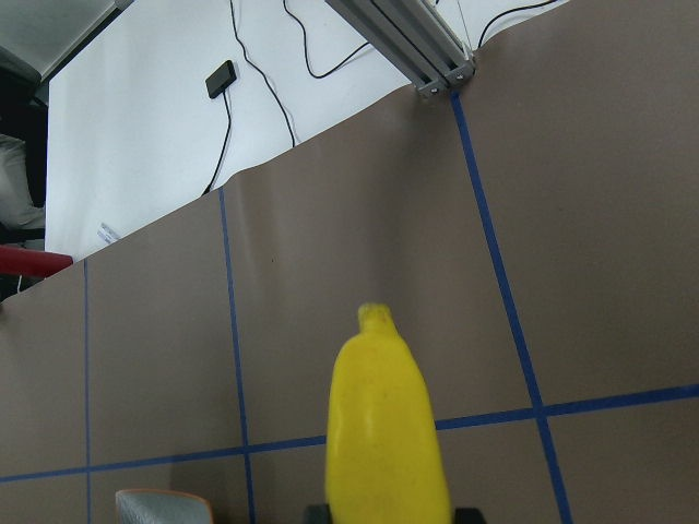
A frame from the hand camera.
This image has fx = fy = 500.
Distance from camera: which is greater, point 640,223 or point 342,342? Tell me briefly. Checking point 640,223 against point 342,342, the farther from the camera turns out to be point 342,342.
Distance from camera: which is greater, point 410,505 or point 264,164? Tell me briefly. Checking point 410,505 against point 264,164, the farther from the camera turns out to be point 264,164.
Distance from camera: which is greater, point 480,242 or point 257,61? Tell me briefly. Checking point 480,242 against point 257,61, the farther from the camera turns out to be point 257,61.
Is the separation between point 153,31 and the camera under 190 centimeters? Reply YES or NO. YES
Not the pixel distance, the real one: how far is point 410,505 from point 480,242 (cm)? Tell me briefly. Going straight from point 410,505 to point 480,242 covers 43.4 centimeters.
